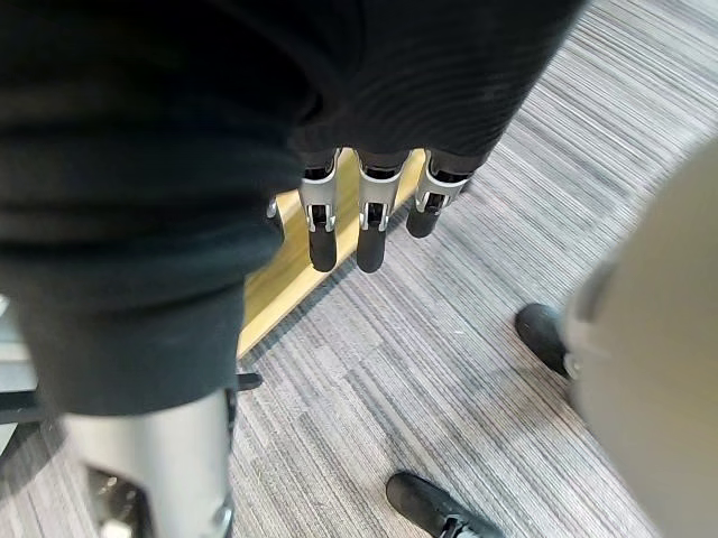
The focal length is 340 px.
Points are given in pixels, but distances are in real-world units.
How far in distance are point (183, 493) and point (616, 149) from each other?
0.68m

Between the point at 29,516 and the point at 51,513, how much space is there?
9.3 cm

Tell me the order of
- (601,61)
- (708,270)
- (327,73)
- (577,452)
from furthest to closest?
1. (601,61)
2. (577,452)
3. (708,270)
4. (327,73)

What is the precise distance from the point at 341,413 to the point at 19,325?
58.1cm

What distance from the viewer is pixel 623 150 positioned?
511 mm

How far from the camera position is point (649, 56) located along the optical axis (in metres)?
0.52

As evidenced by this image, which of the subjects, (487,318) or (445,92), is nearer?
(445,92)

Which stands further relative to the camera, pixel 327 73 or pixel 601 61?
pixel 601 61

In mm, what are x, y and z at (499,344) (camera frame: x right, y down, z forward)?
(229, 97, 518)

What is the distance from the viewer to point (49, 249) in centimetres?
4.1

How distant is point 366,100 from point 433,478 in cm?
57.8

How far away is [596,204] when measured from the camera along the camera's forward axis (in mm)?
510

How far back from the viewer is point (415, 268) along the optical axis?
0.58 metres

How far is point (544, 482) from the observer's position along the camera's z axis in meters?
0.47

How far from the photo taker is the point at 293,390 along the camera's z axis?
62.0cm

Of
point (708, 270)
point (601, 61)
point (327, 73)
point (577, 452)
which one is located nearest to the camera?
point (327, 73)

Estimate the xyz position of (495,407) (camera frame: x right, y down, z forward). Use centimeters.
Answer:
(21.7, 18.9, 50.5)

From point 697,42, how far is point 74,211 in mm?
819

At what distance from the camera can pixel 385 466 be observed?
1.781ft

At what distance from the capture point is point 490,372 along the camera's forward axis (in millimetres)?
516

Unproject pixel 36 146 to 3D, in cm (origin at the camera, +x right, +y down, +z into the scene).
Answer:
(-3.5, -1.5, 3.7)

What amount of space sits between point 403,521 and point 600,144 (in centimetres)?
65.9
